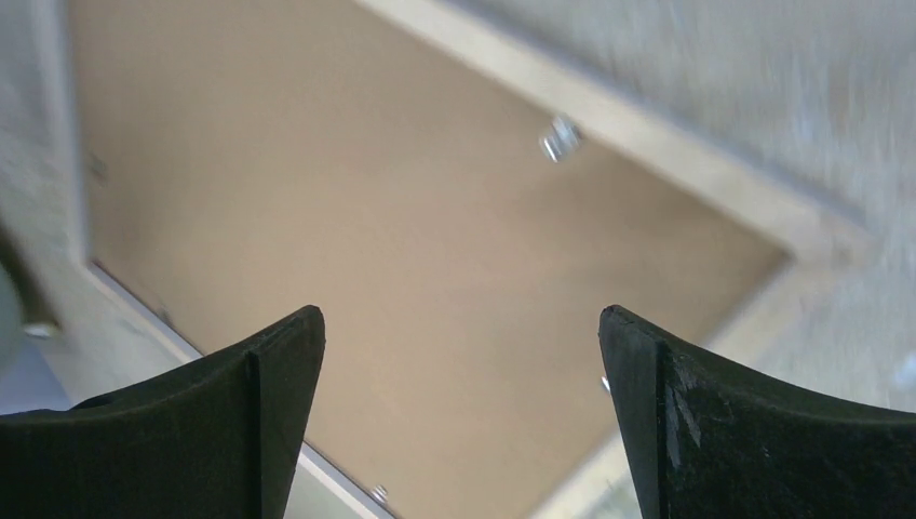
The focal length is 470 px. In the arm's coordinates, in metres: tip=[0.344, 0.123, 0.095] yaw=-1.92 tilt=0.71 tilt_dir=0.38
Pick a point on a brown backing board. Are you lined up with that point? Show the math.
Brown backing board: at (325, 175)
Where the gripper would land, going straight down: (549, 244)
Gap right in the picture ≈ -0.128 m
Gap up in the picture ≈ 0.019 m
Picture right, in the arm's axes = (cos(yaw), sin(yaw)) = (cos(-1.92), sin(-1.92)) = (-0.342, -0.940)
Picture up, in the arm's axes = (-sin(yaw), cos(yaw)) = (0.940, -0.342)
Move = gap right × picture right + gap up × picture up = -0.128 × (-0.342, -0.940) + 0.019 × (0.940, -0.342) = (0.062, 0.114) m
Goal = tip + move = (0.344, 0.123) + (0.062, 0.114) = (0.406, 0.237) m
Distance to move = √(0.062² + 0.114²) = 0.130 m
Lined up (within 0.02 m)? 0.130 ≥ 0.02, so no
